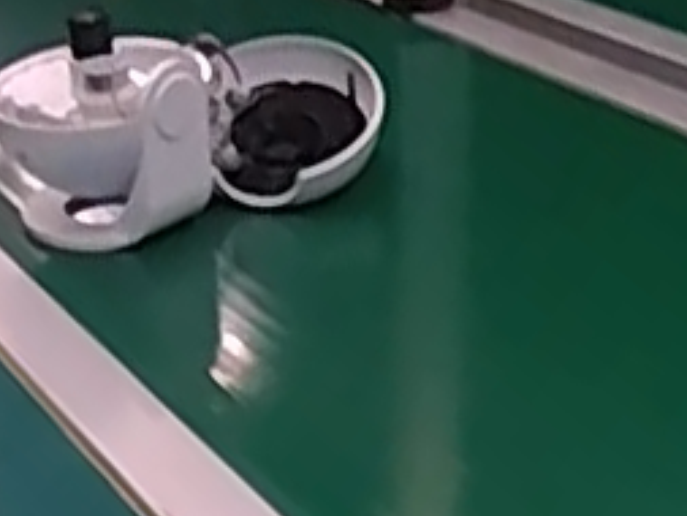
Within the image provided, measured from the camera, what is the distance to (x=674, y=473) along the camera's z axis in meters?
1.42

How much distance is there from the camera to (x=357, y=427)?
4.677 ft

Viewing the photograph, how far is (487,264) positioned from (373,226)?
0.342ft

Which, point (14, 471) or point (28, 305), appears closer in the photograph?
point (14, 471)

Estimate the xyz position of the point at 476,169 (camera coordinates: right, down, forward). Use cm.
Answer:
(10.8, -7.2, 127.4)

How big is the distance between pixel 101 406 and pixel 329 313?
529mm

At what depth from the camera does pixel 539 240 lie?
1.32 m

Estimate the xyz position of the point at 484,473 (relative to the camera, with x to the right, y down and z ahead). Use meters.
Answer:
(0.130, 0.199, 1.428)

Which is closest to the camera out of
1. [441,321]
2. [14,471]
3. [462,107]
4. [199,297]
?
[14,471]

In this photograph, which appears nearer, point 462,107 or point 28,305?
point 28,305

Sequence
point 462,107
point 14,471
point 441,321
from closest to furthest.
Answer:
1. point 14,471
2. point 462,107
3. point 441,321

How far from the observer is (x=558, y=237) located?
1.31 meters

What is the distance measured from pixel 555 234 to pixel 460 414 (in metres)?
0.21

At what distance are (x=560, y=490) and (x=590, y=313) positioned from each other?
182mm

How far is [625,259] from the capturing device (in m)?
1.31

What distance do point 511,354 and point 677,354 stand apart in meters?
0.14

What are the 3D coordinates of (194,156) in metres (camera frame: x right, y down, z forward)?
(-0.078, -0.053, 0.800)

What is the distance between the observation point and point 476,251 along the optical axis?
1.33m

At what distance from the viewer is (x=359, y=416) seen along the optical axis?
4.658 feet

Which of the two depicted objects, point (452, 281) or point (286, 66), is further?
point (452, 281)

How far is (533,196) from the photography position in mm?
1286

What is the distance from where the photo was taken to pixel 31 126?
0.78 m

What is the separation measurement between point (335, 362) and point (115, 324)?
0.56m
